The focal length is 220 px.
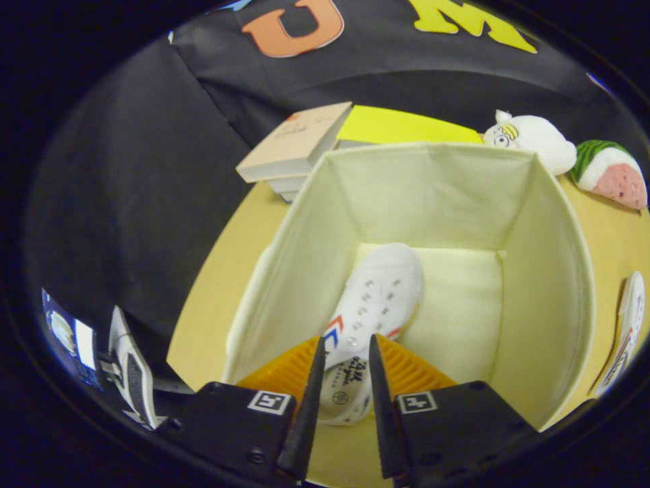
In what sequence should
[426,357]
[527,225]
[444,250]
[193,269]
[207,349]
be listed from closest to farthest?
[527,225], [426,357], [444,250], [207,349], [193,269]

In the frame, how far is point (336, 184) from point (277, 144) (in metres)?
0.213

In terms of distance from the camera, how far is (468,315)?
0.603 feet

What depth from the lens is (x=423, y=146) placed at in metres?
0.139

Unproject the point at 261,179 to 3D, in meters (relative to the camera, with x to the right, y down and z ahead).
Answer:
(-0.108, -0.121, 0.337)

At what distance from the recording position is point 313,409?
0.062m

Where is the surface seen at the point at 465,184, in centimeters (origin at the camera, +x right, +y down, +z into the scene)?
(11.9, -6.0, 15.3)

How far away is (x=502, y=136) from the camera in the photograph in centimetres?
23.5

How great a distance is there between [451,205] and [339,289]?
5.95 inches

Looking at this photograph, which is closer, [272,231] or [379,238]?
[379,238]

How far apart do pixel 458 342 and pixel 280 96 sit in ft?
2.494

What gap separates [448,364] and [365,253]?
0.179 m

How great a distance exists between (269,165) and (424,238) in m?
0.247

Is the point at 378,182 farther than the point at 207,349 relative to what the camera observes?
No

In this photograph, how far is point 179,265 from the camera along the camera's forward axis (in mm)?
573

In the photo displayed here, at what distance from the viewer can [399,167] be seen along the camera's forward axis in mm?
165

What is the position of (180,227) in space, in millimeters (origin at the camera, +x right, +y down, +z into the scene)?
(-453, -61, 566)

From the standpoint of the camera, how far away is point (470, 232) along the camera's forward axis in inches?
7.85

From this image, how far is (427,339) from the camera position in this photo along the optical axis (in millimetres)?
184

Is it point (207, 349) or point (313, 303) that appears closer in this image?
point (313, 303)

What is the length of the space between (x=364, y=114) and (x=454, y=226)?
0.286 meters

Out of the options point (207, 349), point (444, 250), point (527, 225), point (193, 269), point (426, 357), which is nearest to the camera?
point (527, 225)

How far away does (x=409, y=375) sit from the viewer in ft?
0.264
